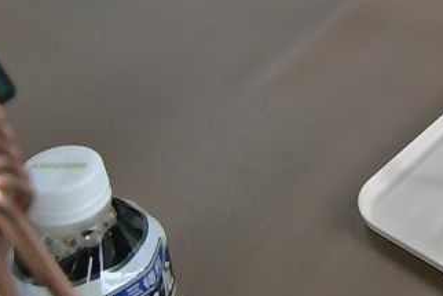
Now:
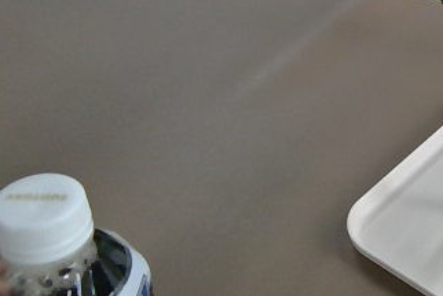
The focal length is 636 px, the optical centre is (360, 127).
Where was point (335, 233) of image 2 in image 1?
[346, 211]
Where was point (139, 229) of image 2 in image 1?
[161, 213]
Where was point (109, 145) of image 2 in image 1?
[131, 136]
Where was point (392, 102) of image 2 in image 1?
[401, 88]
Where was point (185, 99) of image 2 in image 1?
[202, 92]
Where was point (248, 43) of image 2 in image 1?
[261, 37]
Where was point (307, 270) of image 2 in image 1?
[320, 247]
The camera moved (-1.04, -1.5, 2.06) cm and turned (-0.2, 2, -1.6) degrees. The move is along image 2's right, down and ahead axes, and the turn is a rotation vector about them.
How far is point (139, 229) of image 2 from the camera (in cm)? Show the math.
Same point in image 1: (161, 213)
Lens distortion: small
With the camera's turn undone = (161, 213) rotated by (0.2, -2, 1.6) degrees = (134, 206)
Shift in y = 206 − 229 = -23 px
Pixels from centre = 206 − 127 = 79 px
Depth = (focal length × move down − pixels from centre × move ahead) ÷ shift = (636 × (-1.5) − 79 × 2.06) ÷ (-23) = (-954 − 162.74) ÷ (-23) = -1116.74 ÷ (-23) = 48.6 cm
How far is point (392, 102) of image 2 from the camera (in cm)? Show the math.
Same point in image 1: (401, 88)
Lens distortion: small
With the camera's turn undone = (401, 88) rotated by (0.2, -2, 1.6) degrees = (380, 87)
Shift in y = 87 − 102 = -15 px
Pixels from centre = 87 − 127 = -40 px
Depth = (focal length × move down − pixels from centre × move ahead) ÷ shift = (636 × (-1.5) − (-40) × 2.06) ÷ (-15) = (-954 − (-82.4)) ÷ (-15) = -871.6 ÷ (-15) = 58.1 cm
